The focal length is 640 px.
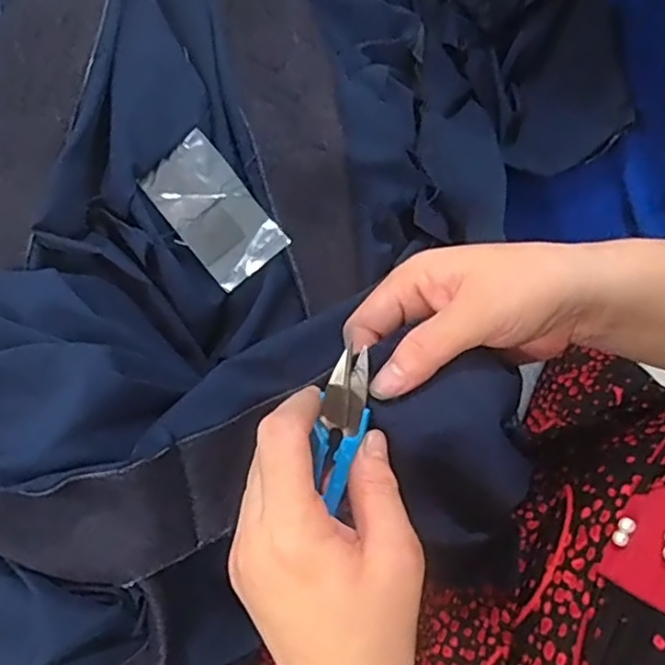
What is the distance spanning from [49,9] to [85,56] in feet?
0.112

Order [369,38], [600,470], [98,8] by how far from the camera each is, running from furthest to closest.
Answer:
[369,38]
[98,8]
[600,470]

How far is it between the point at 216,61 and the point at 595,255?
0.871 ft

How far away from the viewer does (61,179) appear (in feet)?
1.255

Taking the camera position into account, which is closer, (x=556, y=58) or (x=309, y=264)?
(x=309, y=264)

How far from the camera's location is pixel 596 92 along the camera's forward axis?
1.900 feet

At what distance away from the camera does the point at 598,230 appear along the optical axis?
60.5 centimetres

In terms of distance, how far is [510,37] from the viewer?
1.929 ft

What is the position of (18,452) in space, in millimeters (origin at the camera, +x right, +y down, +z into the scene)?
(-160, 61, 328)

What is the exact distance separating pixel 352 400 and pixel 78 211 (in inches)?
8.62

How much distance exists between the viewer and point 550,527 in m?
0.330

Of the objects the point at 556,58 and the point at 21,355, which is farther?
the point at 556,58

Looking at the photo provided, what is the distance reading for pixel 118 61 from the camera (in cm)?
38.8

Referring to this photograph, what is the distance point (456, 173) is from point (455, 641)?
340 mm

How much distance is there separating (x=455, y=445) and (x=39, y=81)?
1.050 feet

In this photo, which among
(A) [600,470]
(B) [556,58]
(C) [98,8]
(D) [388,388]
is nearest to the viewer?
(D) [388,388]

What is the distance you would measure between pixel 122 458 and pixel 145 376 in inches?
1.85

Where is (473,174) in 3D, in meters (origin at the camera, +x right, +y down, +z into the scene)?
(0.117, -0.131, 0.532)

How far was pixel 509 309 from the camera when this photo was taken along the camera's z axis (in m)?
0.273

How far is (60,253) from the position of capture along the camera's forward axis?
1.302ft

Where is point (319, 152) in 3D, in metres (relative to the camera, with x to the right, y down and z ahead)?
(-0.009, -0.120, 0.427)

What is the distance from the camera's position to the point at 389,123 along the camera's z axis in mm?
482

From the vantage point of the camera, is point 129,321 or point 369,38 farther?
point 369,38
